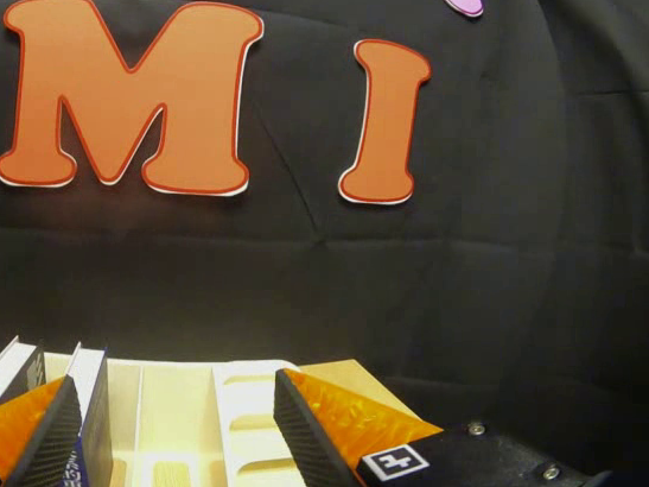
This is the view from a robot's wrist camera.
Locate a bookshelf with one point. It may not be in the frame, in which case answer "unknown".
Answer:
(x=254, y=441)
depth of the spot at (x=171, y=259)
Answer:
about 52.6 centimeters
